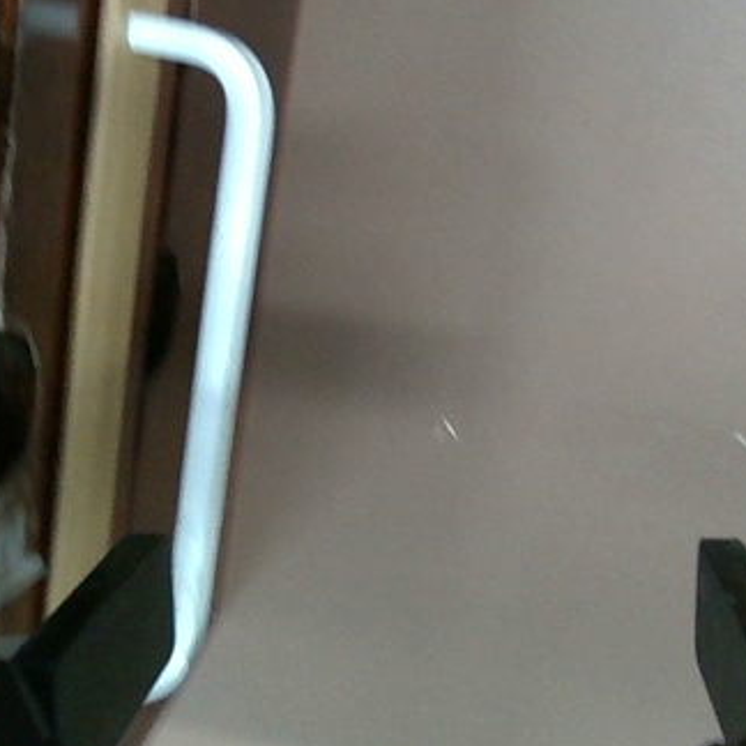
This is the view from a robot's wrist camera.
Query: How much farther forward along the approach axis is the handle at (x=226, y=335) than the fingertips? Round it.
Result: 4 centimeters
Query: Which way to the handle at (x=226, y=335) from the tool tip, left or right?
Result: left
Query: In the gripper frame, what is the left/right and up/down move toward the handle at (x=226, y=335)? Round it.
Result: 5 centimeters to the left, 4 centimeters up
